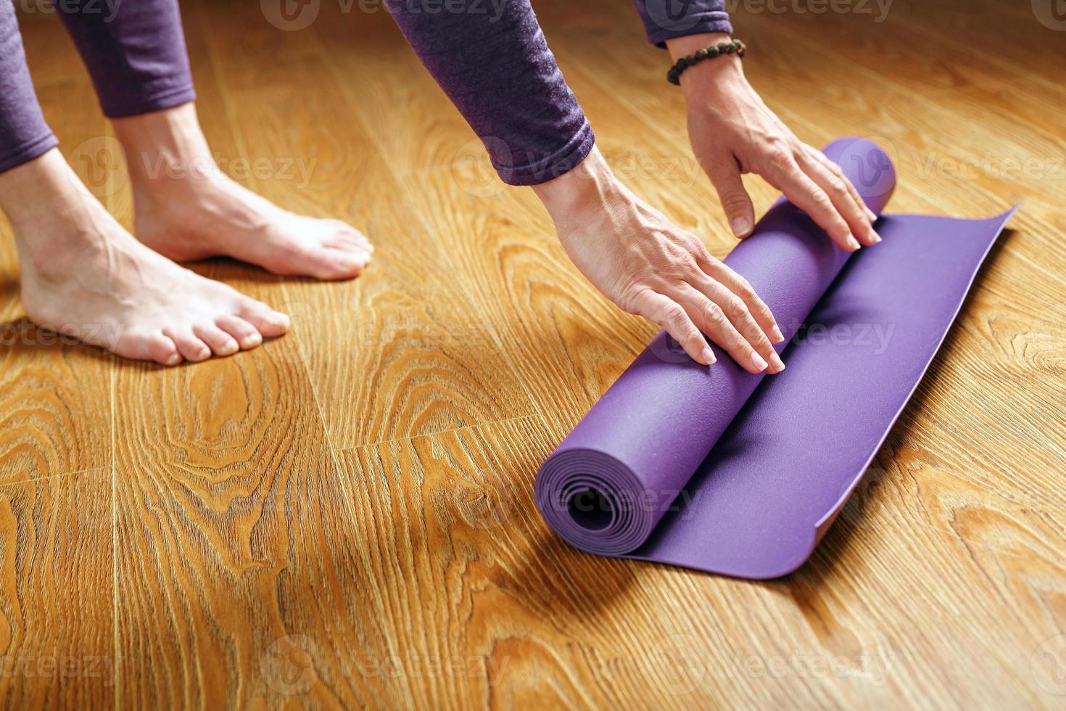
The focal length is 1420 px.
The range from the camera to the rolled yoga mat at 784,424 is 1.45 metres.
Of point 534,583 and point 504,290, the one sitting further away is point 504,290.
Seen from the camera, point 537,574 lies at a depth of 1.34 metres.
The range from the camera to point 674,348 is 1.43 metres.
The vector from the rolled yoga mat at 784,424 to point 504,290 has a length of 0.50 metres.
